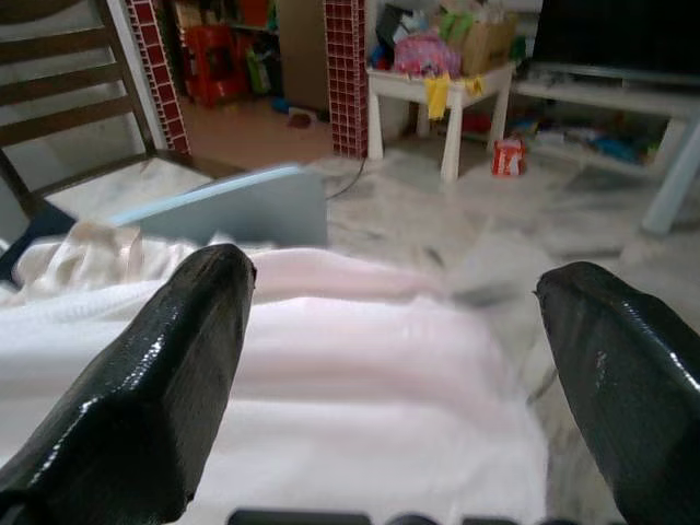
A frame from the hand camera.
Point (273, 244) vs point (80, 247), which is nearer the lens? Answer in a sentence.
Point (80, 247) is nearer the lens.
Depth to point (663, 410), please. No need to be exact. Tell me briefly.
Looks like 6 centimetres.
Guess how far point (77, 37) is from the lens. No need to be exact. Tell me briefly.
Roughly 100 centimetres.
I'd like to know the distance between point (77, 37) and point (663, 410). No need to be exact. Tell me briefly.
Around 126 centimetres.
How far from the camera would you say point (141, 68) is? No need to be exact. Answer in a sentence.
The camera is 116 centimetres from point (141, 68).
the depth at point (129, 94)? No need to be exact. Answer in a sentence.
It's about 109 centimetres away.
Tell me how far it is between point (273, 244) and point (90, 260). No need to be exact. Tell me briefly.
About 22 centimetres, straight-line.
